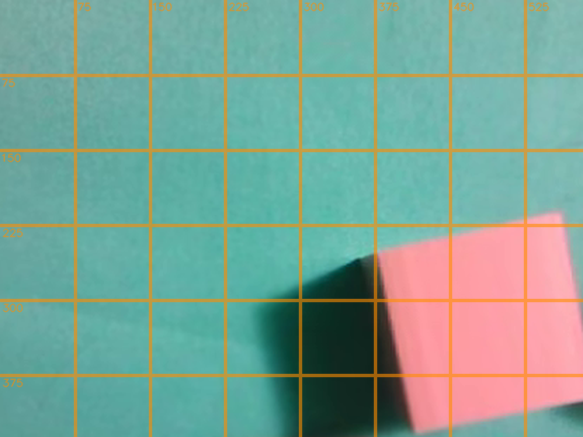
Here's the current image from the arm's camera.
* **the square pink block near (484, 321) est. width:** 0.03 m
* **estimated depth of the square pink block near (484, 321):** 0.11 m
